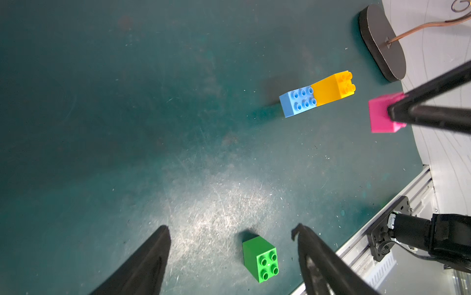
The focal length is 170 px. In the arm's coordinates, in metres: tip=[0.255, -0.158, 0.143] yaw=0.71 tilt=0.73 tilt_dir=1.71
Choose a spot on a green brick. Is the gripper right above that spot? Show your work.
Green brick: at (260, 257)
Going straight down, the gripper lands at: (189, 198)
Error right in the image ~ 0.082 m
Error up in the image ~ -0.068 m
Image right, in the arm's axes = (cos(yaw), sin(yaw)) = (cos(0.71), sin(0.71)) = (0.758, 0.652)
Image up, in the arm's axes = (-sin(yaw), cos(yaw)) = (-0.652, 0.758)
Move = error right * image right + error up * image up = 0.082 * (0.758, 0.652) + (-0.068) * (-0.652, 0.758) = (0.106, 0.002) m
Target = tip + move = (0.255, -0.158) + (0.106, 0.002) = (0.361, -0.156) m
Length of the move = sqrt(0.106**2 + 0.002**2) = 0.106 m
Lined up (within 0.02 m)? 0.106 >= 0.02, so no
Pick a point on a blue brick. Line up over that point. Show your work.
Blue brick: at (298, 100)
Going straight down, the gripper lands at: (189, 198)
Error right in the image ~ 0.135 m
Error up in the image ~ 0.122 m
Image right, in the arm's axes = (cos(yaw), sin(yaw)) = (cos(0.71), sin(0.71)) = (0.758, 0.652)
Image up, in the arm's axes = (-sin(yaw), cos(yaw)) = (-0.652, 0.758)
Move = error right * image right + error up * image up = 0.135 * (0.758, 0.652) + 0.122 * (-0.652, 0.758) = (0.023, 0.180) m
Target = tip + move = (0.255, -0.158) + (0.023, 0.180) = (0.278, 0.022) m
Length of the move = sqrt(0.023**2 + 0.180**2) = 0.181 m
Already lined up (within 0.02 m)? 0.181 >= 0.02, so no
